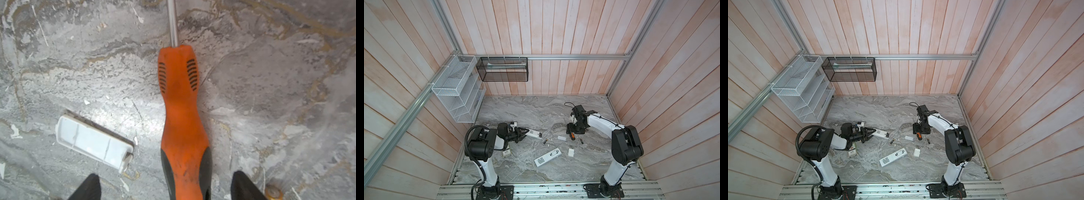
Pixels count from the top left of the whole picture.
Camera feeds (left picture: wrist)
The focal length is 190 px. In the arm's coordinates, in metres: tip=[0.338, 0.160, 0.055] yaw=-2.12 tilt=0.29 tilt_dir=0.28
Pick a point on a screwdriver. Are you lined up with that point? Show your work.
Screwdriver: pixel (182, 132)
Spot straight below the gripper: (166, 163)
Offset right in the picture ≈ 0.008 m
Offset up in the picture ≈ 0.017 m
Picture right, in the arm's axes = (cos(yaw), sin(yaw)) = (cos(-2.12), sin(-2.12)) = (-0.522, -0.853)
Picture up, in the arm's axes = (-sin(yaw), cos(yaw)) = (0.853, -0.522)
Move = offset right × picture right + offset up × picture up = 0.008 × (-0.522, -0.853) + 0.017 × (0.853, -0.522) = (0.010, -0.016) m
Target = tip + move = (0.338, 0.160) + (0.010, -0.016) = (0.348, 0.144) m
Distance to move = √(0.010² + (-0.016)²) = 0.019 m
Lined up (within 0.02 m)? 0.019 < 0.02, so yes
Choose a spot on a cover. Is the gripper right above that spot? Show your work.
Cover: pixel (93, 143)
Spot straight below the gripper: (166, 163)
Offset right in the picture ≈ -0.061 m
Offset up in the picture ≈ -0.013 m (as if seen from straight overhead; perspective puts the point's pixel above the landing spot)
Picture right, in the arm's axes = (cos(yaw), sin(yaw)) = (cos(-2.12), sin(-2.12)) = (-0.522, -0.853)
Picture up, in the arm's axes = (-sin(yaw), cos(yaw)) = (0.853, -0.522)
Move = offset right × picture right + offset up × picture up = -0.061 × (-0.522, -0.853) + (-0.013) × (0.853, -0.522) = (0.021, 0.059) m
Target = tip + move = (0.338, 0.160) + (0.021, 0.059) = (0.359, 0.219) m
Distance to move = √(0.021² + 0.059²) = 0.063 m
Lined up (within 0.02 m)? 0.063 ≥ 0.02, so no
